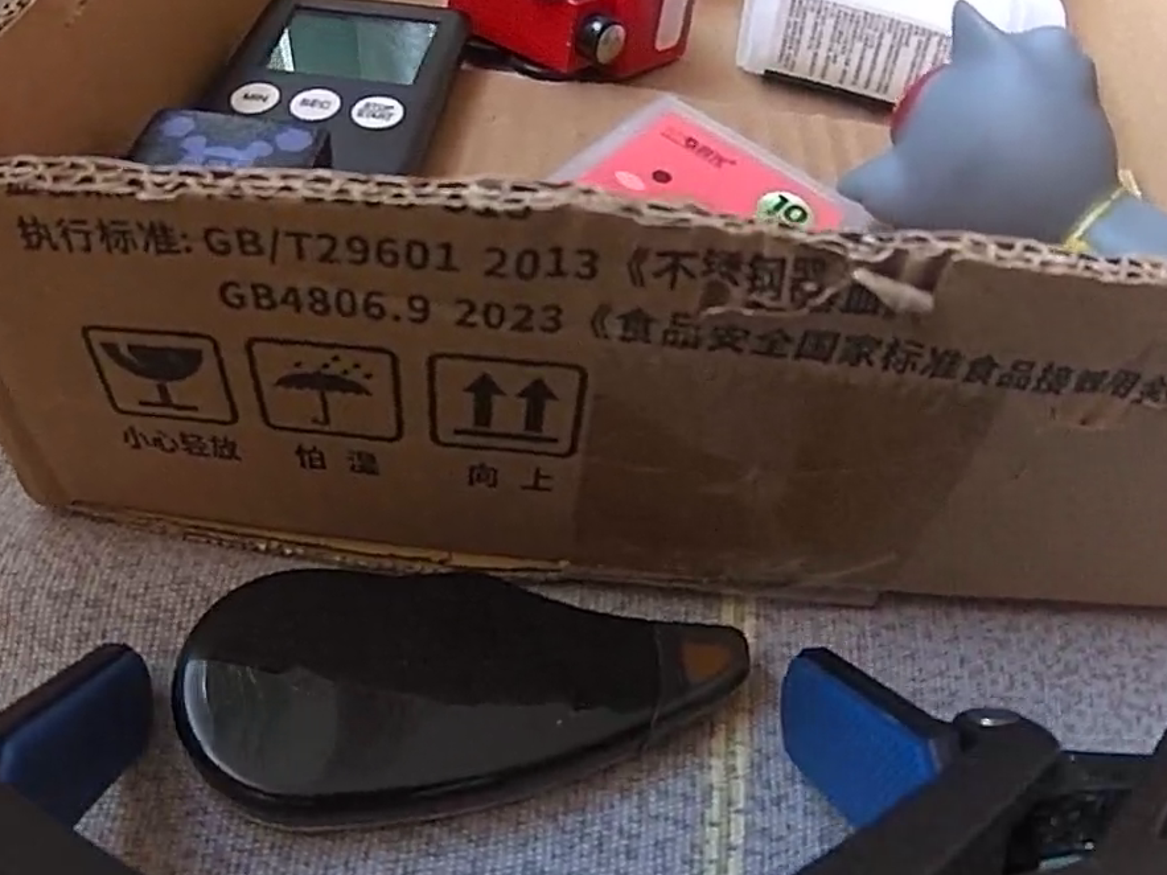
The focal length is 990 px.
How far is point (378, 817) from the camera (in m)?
0.13
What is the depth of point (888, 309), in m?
0.11
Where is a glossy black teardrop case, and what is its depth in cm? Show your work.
Location: (332, 701)
Edge pixels: (173, 699), (723, 699)
Size in pixels = 723 - 173 = 550 px
Real size ≈ 8.2 cm
Distance from the camera = focal length · real size / size in pixels = 990 · 8.2 / 550 = 14.8 cm
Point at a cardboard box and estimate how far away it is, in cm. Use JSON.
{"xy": [471, 361], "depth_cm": 12.3}
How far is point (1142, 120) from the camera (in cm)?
21.3
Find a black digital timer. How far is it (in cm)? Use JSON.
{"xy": [361, 68], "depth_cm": 21.0}
